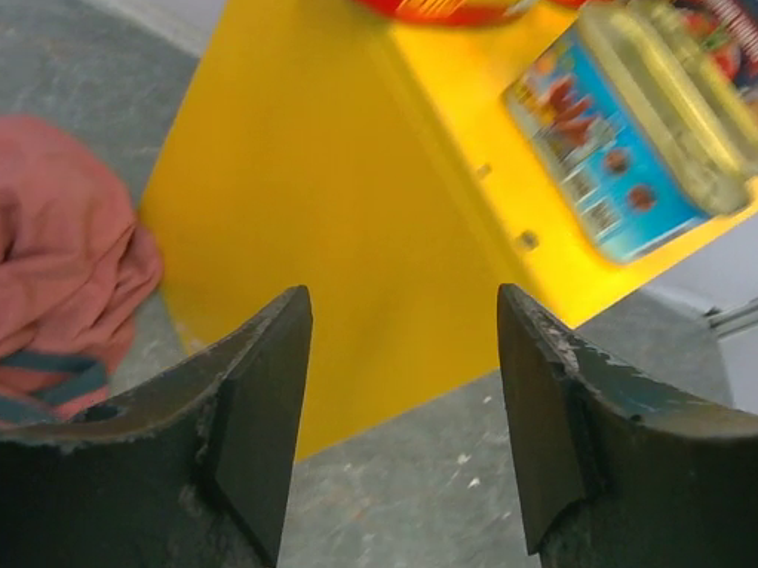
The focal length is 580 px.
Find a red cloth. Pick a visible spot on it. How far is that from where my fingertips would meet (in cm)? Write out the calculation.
Where the fingertips would meet: pixel (401, 297), depth ~ 14.9 cm
Red cloth: pixel (43, 264), depth ~ 37.1 cm
Forward = object depth - fingertip depth = 37.1 - 14.9 = 22.2 cm
Right of the fingertips ~ -23.6 cm
Down from the fingertips ~ 0.8 cm
Straight-line distance = sqrt(forward**2 + right**2 + down**2) = sqrt(22.2**2 + (-23.6)**2 + 0.8**2) = 32.4 cm
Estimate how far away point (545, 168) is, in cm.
24.4
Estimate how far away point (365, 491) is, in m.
0.499
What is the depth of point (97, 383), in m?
0.399
